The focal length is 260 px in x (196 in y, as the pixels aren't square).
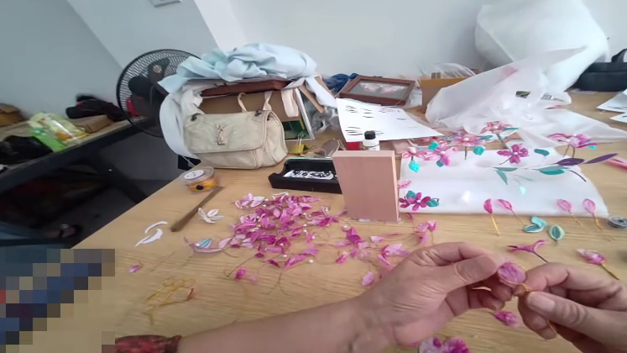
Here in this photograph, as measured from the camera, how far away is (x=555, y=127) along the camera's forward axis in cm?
51.0

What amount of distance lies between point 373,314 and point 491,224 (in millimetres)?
250

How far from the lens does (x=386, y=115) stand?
72.0 cm

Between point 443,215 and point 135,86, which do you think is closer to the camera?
point 443,215

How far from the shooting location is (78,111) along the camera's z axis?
1464mm

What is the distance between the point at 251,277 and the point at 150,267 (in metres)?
0.181

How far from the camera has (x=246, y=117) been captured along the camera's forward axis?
0.597 meters

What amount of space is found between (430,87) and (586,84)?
0.457m

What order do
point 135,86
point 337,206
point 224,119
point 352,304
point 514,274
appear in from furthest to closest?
point 135,86
point 224,119
point 337,206
point 352,304
point 514,274

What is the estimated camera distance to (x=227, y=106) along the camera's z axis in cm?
69.9

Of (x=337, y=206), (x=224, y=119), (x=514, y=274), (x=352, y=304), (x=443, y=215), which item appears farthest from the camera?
(x=224, y=119)

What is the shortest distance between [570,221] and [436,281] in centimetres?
27.7

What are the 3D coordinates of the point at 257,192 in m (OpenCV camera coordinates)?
(-0.113, 0.045, 0.552)

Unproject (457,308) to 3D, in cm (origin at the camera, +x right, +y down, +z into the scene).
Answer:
(11.4, 13.8, 19.3)

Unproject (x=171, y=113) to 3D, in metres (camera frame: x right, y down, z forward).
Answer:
(-0.368, -0.217, 0.741)

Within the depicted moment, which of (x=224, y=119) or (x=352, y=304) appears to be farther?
(x=224, y=119)

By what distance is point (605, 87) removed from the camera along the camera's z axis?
662mm

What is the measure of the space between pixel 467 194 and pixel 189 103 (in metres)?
0.654

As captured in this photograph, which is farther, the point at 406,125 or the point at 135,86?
the point at 135,86

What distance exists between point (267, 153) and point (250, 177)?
81 mm

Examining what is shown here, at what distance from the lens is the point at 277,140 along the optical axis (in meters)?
0.636

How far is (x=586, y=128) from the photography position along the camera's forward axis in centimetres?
48.1

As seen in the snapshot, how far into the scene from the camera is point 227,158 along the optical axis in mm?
649
